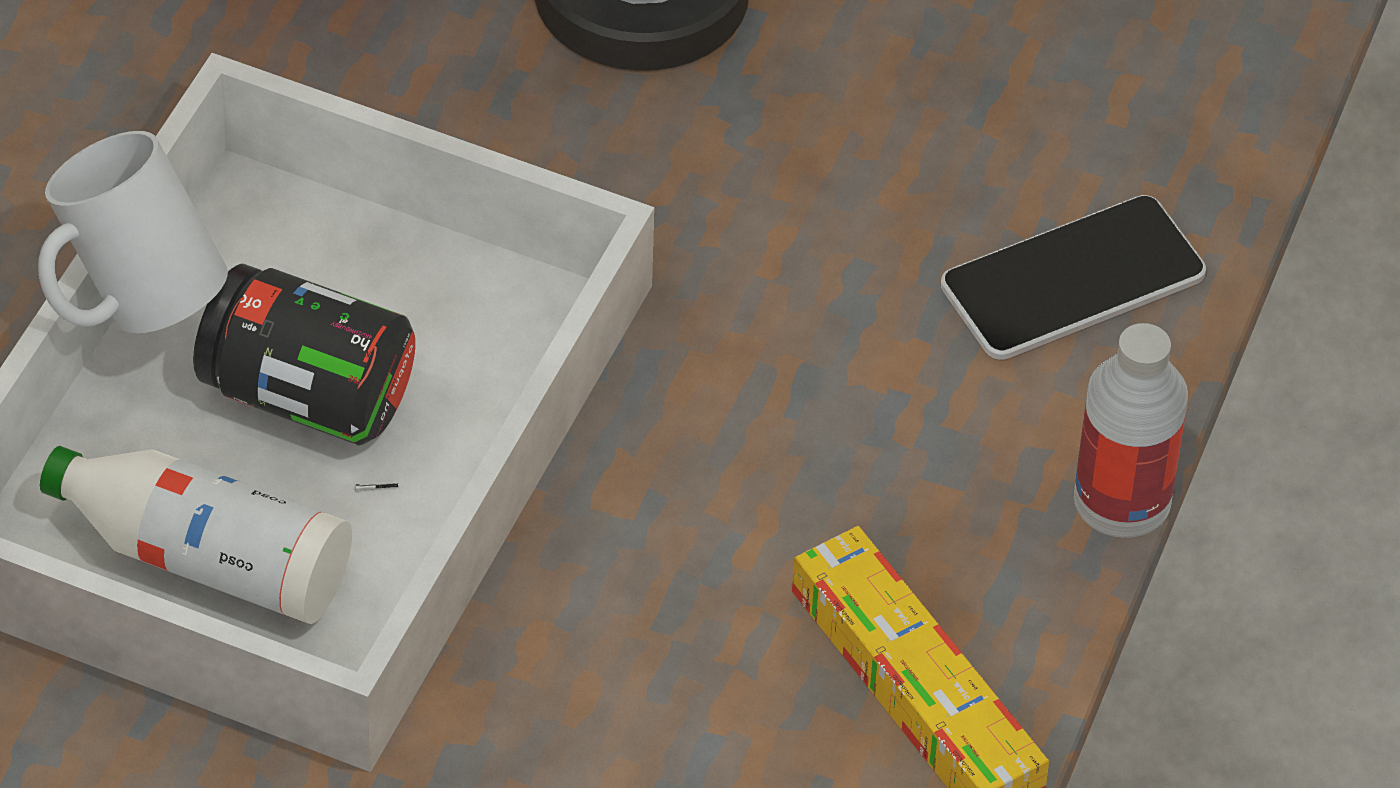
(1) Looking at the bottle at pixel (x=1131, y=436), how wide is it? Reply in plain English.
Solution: It's about 0.06 m across.
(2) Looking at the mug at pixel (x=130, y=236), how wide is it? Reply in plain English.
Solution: It's about 0.10 m across.
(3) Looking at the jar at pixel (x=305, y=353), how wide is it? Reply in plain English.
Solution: It's about 0.08 m across.
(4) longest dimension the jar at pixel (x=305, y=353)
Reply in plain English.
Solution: Somewhere around 0.13 m.
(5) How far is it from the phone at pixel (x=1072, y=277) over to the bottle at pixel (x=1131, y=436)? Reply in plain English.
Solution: Best guess: 0.21 m.
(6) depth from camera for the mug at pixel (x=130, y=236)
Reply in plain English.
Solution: It's roughly 3.16 m from the lens.
